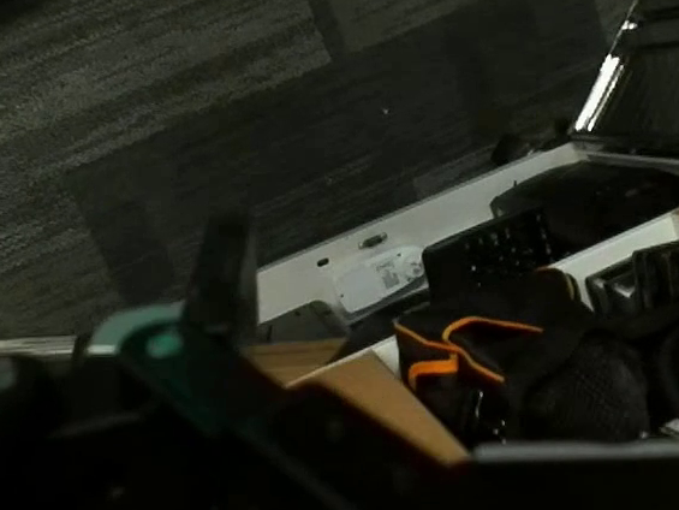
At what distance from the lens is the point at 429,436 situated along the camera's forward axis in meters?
0.719

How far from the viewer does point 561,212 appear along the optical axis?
1228mm

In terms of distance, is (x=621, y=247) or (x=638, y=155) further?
(x=638, y=155)

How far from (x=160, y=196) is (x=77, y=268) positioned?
0.639ft

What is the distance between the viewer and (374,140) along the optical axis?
66.63 inches

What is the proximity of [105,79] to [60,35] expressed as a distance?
0.104m

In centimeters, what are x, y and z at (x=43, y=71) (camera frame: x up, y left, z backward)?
(32.0, 51.4, -152.9)

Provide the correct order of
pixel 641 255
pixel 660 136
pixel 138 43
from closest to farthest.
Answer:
pixel 641 255 → pixel 660 136 → pixel 138 43

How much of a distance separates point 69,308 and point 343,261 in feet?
1.703

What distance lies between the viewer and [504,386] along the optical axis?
2.404 ft

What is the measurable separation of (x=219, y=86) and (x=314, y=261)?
0.386 m

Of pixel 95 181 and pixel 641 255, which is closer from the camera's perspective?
pixel 641 255

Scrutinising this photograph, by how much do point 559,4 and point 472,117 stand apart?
29.8cm

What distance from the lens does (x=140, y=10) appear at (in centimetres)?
155.1

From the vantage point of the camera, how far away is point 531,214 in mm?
1213

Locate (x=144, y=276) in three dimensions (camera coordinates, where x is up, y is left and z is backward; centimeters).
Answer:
(-3.7, 35.7, -163.1)

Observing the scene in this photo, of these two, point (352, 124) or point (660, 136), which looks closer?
point (660, 136)

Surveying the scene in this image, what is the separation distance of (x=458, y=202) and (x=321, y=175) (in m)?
0.297

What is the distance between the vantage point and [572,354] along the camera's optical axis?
75.1 cm

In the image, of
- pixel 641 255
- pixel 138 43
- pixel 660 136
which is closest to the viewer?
pixel 641 255

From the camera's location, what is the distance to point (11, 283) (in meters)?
1.578

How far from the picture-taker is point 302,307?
1.481 meters

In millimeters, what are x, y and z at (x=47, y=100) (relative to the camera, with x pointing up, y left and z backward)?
(271, 509, -1538)
